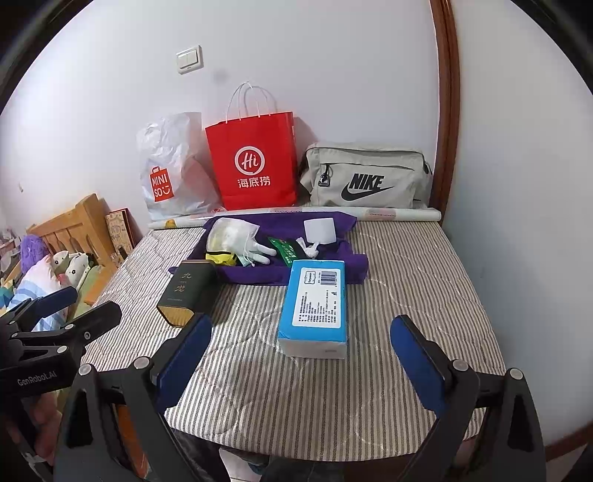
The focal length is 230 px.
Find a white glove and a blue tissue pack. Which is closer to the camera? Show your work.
White glove: at (259, 252), depth ≈ 47.1 cm
Blue tissue pack: at (315, 308), depth ≈ 31.0 cm
Compare the depths: 31.0 < 47.1
Answer: blue tissue pack
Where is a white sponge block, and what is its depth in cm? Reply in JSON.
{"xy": [319, 231], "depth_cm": 46.2}
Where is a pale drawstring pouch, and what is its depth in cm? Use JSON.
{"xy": [229, 232], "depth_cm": 46.7}
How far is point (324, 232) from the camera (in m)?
0.453
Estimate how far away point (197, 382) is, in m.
0.279
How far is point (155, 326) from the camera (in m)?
0.358
